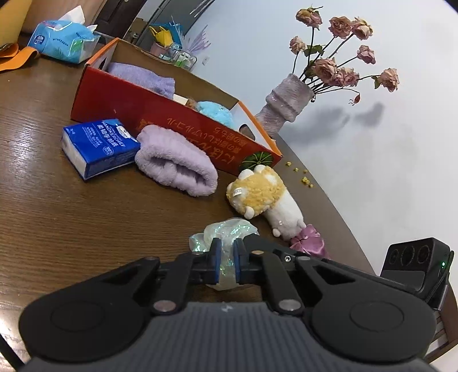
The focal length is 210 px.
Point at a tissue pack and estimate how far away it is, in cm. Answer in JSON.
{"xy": [97, 147], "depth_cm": 16.1}
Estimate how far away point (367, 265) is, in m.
0.54
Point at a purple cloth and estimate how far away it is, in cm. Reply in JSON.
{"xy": [167, 158], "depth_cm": 20.9}
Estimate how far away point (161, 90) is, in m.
0.34
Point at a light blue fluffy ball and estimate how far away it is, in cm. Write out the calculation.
Position in the image: (213, 110)
Edges: (197, 102), (233, 120)
Size in pixels = sqrt((233 - 197)**2 + (120 - 102)**2) = 40 px
Real size ~ 8.4 cm
Depth = focal length * real size / size in pixels = 210 * 8.4 / 40 = 44.1 cm
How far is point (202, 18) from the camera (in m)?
2.05
